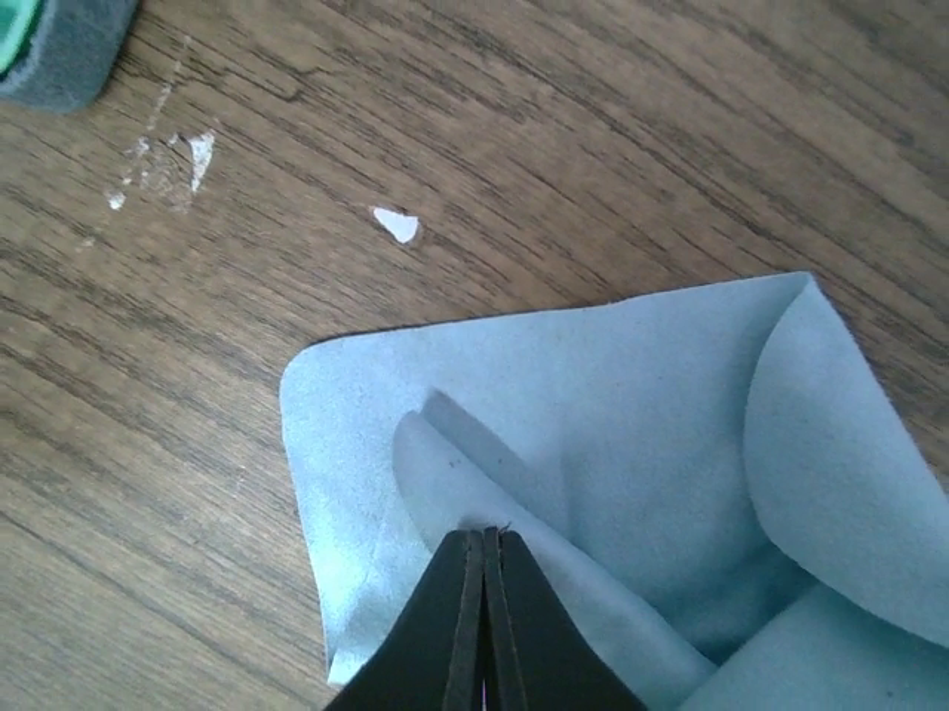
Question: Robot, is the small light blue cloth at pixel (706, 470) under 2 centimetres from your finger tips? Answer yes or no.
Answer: no

